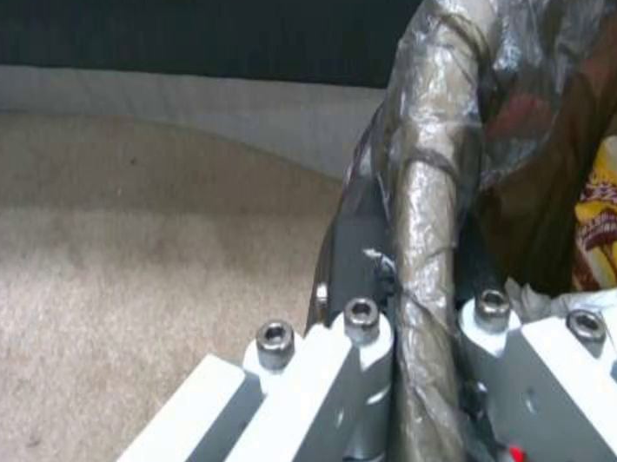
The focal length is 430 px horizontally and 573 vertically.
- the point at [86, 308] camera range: 53.3 cm
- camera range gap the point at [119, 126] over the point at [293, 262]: 10.4 cm
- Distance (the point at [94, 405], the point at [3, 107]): 41.3 cm
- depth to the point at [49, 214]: 59.1 cm
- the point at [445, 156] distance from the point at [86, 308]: 53.1 cm
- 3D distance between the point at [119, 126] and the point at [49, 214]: 13.6 cm
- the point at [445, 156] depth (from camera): 10.3 cm
